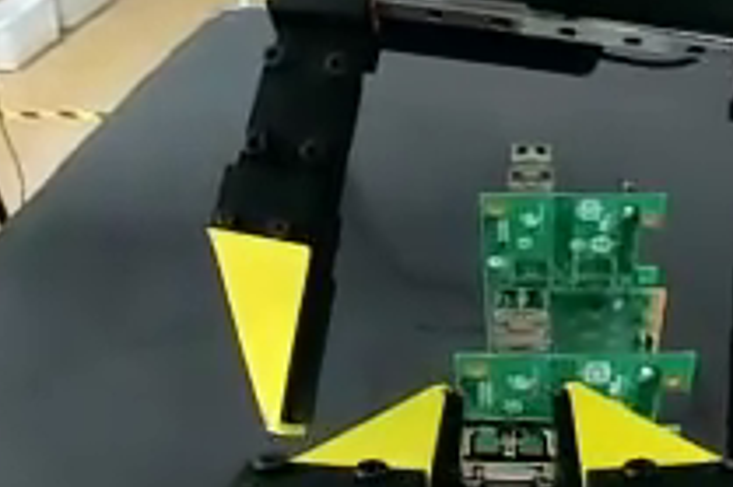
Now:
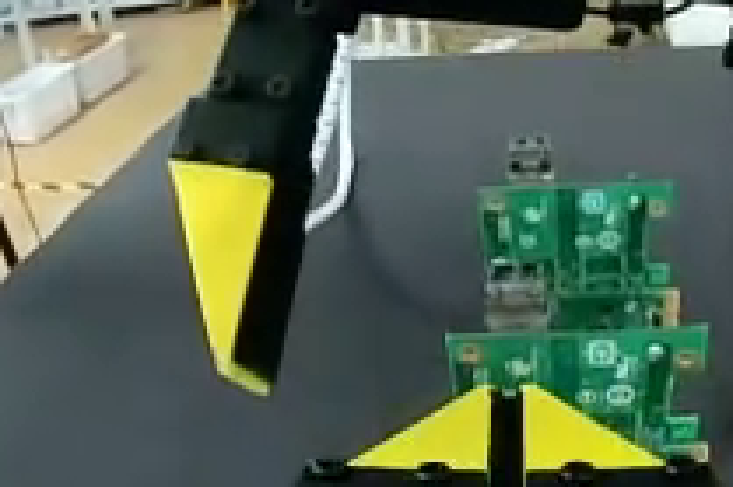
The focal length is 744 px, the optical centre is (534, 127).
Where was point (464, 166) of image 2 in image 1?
[451, 126]
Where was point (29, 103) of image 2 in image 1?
[10, 29]
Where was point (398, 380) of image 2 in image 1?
[387, 347]
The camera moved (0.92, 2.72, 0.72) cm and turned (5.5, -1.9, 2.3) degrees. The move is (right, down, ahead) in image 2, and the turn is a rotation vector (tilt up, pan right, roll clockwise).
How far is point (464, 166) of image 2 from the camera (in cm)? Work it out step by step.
Match in image 1: (451, 126)
Lens distortion: small
Corrected for the turn = (451, 126) rotated by (-5.5, 1.9, -2.3) degrees = (477, 200)
Parallax in y = 200 - 166 = 34 px
Pixels from centre = 200 - 127 = 73 px
Depth = (focal length · move down - pixels from centre · move ahead) / parallax = (744 · 2.72 - 73 · 0.72) / 34 = (2023.68 - 52.56) / 34 = 1971.12 / 34 = 58.0 cm
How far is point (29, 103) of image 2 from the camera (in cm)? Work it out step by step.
Match in image 1: (10, 29)
Lens distortion: too large to triangulate
Estimated depth ≈ 263.6 cm
